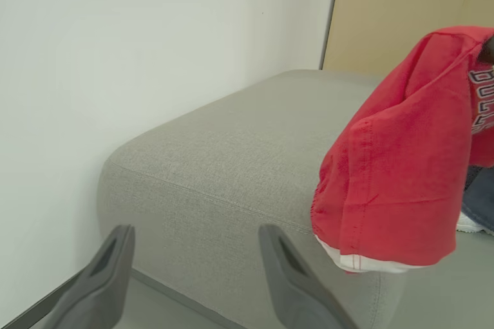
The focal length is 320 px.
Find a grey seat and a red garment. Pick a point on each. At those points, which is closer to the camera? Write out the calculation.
Grey seat: pixel (213, 176), depth ≈ 51.4 cm
Red garment: pixel (427, 126), depth ≈ 23.7 cm
Compare the depths: 23.7 < 51.4
Answer: red garment
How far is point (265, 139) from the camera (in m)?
0.59
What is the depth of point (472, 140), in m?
0.26
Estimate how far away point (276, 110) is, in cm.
73.9
